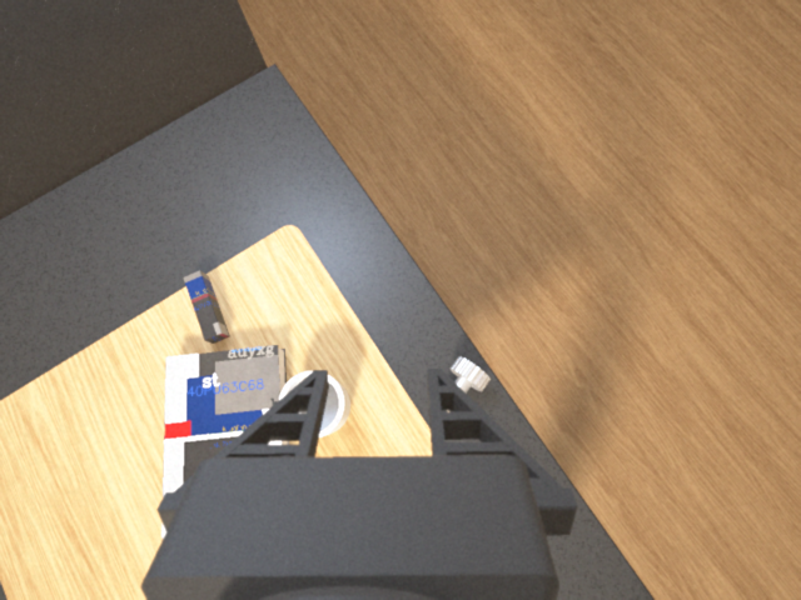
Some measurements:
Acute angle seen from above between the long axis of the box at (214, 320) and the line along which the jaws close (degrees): 66
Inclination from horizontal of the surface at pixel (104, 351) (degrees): 0
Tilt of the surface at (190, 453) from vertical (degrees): 90
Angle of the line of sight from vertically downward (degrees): 15
